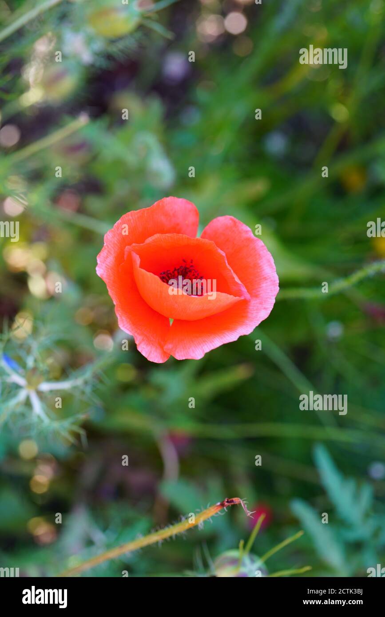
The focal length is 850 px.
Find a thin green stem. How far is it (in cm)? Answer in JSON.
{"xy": [49, 139], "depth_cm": 38.2}
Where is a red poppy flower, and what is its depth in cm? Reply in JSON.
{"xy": [185, 259], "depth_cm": 31.2}
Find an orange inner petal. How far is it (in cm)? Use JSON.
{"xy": [188, 253], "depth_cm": 30.7}
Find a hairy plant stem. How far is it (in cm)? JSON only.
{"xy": [147, 539], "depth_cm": 28.6}
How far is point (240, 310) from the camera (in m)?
0.30
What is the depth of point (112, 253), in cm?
28.7
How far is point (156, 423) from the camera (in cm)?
49.6
